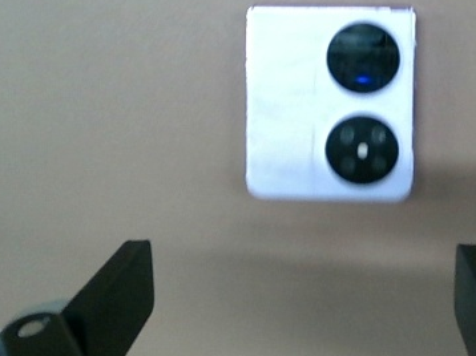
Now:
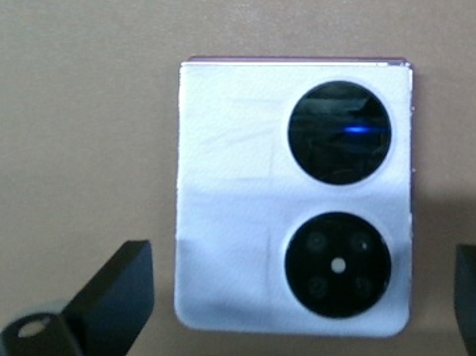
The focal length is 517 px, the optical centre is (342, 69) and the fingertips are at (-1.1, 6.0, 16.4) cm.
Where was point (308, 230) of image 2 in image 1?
[341, 126]
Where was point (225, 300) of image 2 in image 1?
[282, 174]
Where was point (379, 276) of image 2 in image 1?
[391, 156]
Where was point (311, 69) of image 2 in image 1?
[343, 13]
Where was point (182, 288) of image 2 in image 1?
[252, 168]
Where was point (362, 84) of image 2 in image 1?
[379, 25]
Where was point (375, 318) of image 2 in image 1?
[387, 184]
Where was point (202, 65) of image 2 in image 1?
[263, 9]
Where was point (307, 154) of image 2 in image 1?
[341, 72]
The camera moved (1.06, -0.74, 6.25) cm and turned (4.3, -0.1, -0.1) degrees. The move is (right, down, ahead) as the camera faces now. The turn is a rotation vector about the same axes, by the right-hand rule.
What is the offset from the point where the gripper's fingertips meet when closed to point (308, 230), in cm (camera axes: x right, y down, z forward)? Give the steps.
Match in image 1: (341, 126)
Lens distortion: small
Without the rotation = (341, 126) rotated by (-4.3, 0.1, 0.1) degrees = (342, 166)
Disparity in y = 166 - 230 = -64 px
Pixels from centre = 166 - 69 = 97 px
Depth = (focal length · move down - pixels from centre · move ahead) / disparity = (517 · (-0.74) - 97 · 6.25) / (-64) = (-382.58 - 606.25) / (-64) = -988.83 / (-64) = 15.5 cm
Right of the camera = (x - centre x) · depth / focal length = (308 - 342) · 15.5 / 517 = -1.0 cm
Down from the camera = (y - centre y) · depth / focal length = (230 - 69) · 15.5 / 517 = 4.8 cm
Offset = (right, down, depth) - fingertips = (-1.0, 4.8, 15.5) - (-1.1, 6.0, 16.4) = (0.1, -1.2, -0.9) cm
Would closing now pinch that exact spot? maybe
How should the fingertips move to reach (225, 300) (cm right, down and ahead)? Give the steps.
Match in image 1: (282, 174)
Lens distortion: small
Without the rotation = (282, 174) rotated by (-4.3, 0.1, 0.1) degrees = (282, 215)
Disparity in y = 215 - 300 = -85 px
Pixels from centre = 215 - 69 = 146 px
Depth = (focal length · move down - pixels from centre · move ahead) / disparity = (517 · (-0.74) - 146 · 6.25) / (-85) = (-382.58 - 912.5) / (-85) = -1295.08 / (-85) = 15.2 cm
Right of the camera = (x - centre x) · depth / focal length = (225 - 342) · 15.2 / 517 = -3.4 cm
Down from the camera = (y - centre y) · depth / focal length = (300 - 69) · 15.2 / 517 = 6.8 cm
Offset = (right, down, depth) - fingertips = (-3.4, 6.8, 15.2) - (-1.1, 6.0, 16.4) = (-2.3, 0.8, -1.2) cm
Would closing now pinch that exact spot? maybe
